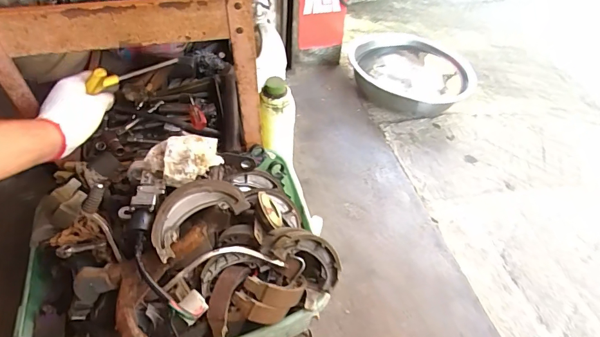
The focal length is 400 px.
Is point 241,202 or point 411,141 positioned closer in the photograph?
point 241,202

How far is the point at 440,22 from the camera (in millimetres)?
1766

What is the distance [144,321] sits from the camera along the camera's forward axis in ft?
1.707

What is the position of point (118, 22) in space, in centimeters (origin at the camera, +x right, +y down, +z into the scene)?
(-24.0, -19.3, 52.8)

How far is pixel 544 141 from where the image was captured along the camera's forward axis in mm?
1153

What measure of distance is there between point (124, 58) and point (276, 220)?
24.45 inches

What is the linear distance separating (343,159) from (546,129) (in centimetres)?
69.3

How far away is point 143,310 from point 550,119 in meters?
1.305

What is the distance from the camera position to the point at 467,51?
1.532 metres

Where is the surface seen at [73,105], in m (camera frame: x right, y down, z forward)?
(-0.307, -0.085, 0.539)

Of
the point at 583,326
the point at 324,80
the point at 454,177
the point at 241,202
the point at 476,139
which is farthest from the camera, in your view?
the point at 324,80

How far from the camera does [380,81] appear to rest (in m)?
1.184

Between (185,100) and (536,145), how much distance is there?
956 millimetres

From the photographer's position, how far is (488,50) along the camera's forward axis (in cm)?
158.8

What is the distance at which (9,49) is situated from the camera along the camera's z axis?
523 millimetres

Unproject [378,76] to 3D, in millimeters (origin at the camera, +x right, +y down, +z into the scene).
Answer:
(234, -274, 1192)

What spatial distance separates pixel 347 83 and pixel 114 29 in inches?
30.85

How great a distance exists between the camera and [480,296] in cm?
75.5

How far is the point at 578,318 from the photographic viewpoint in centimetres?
76.4

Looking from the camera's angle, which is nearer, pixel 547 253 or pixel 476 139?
pixel 547 253

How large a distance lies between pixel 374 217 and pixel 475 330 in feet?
0.937

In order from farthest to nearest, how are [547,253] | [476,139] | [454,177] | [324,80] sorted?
[324,80] → [476,139] → [454,177] → [547,253]

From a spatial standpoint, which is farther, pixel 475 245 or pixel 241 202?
pixel 475 245
